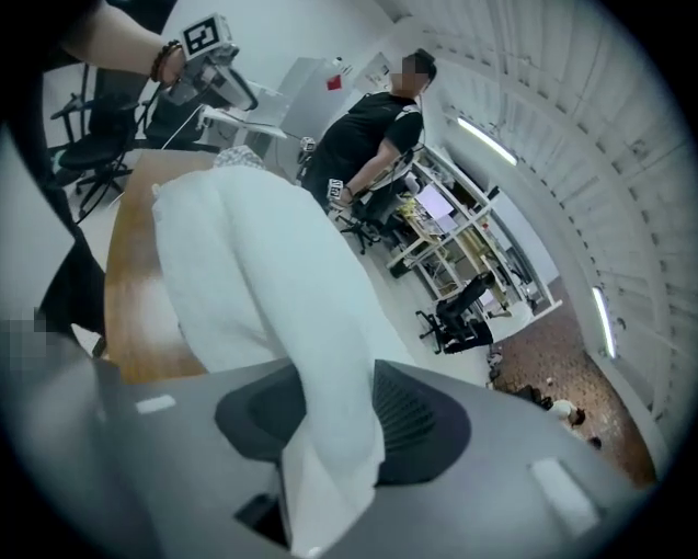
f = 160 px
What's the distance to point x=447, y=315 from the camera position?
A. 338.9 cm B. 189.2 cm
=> B
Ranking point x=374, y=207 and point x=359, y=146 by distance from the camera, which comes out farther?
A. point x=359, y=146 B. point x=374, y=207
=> B
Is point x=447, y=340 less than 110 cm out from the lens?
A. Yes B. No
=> B
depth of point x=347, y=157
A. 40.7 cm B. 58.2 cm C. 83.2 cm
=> C
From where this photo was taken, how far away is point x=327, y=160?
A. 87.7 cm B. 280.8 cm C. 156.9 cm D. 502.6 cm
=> A
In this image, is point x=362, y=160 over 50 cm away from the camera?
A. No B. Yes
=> B
